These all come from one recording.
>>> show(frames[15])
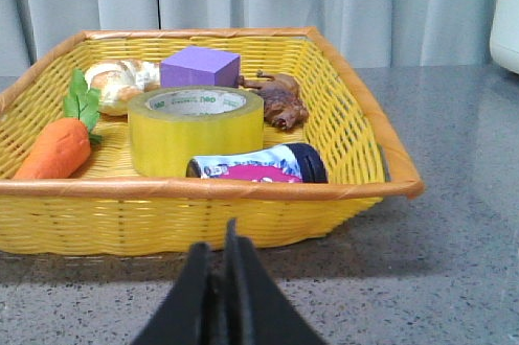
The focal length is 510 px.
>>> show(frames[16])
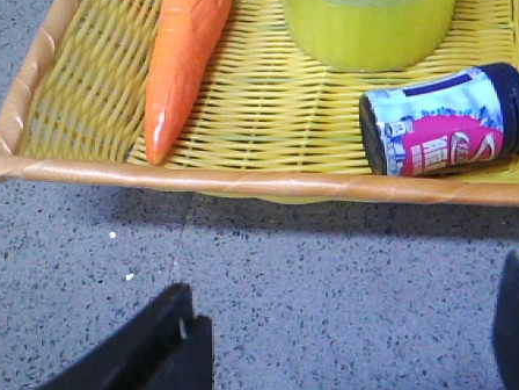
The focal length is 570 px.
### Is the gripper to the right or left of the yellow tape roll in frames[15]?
right

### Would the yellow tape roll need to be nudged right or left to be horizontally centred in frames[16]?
left

